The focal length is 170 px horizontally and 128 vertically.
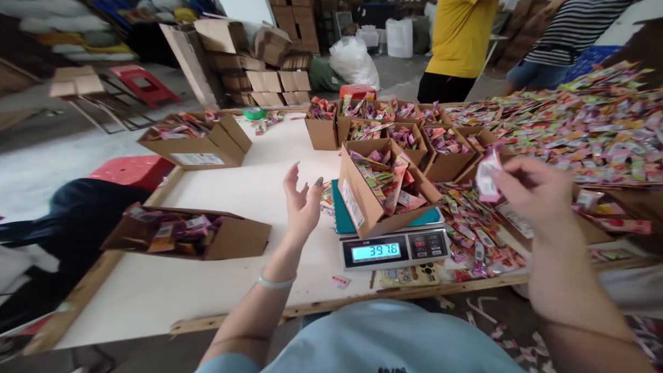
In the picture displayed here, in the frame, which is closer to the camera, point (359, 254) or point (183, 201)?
point (359, 254)

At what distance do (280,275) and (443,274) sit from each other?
1.302ft

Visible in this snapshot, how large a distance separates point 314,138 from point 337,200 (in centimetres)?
41.6

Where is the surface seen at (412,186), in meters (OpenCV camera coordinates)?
(0.149, 0.000, 0.297)

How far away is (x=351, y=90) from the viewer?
1.620 m

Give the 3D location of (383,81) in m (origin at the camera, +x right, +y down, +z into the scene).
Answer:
(0.843, -2.260, 2.691)

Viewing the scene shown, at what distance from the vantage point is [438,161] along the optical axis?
1.605 feet

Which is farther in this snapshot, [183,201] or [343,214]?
[183,201]

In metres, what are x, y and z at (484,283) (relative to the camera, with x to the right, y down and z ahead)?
(0.360, 0.305, 0.354)

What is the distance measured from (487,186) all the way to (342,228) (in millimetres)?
305

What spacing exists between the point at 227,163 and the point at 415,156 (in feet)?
2.282

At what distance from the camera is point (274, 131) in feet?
3.093

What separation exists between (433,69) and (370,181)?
3.552 ft

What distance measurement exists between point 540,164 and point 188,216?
0.627 meters

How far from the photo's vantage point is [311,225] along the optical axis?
0.892 feet

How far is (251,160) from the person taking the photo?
2.587ft

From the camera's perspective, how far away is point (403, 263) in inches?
15.58

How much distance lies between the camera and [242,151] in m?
0.803

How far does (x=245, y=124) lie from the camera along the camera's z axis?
99.4 cm

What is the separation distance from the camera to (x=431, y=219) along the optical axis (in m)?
0.394
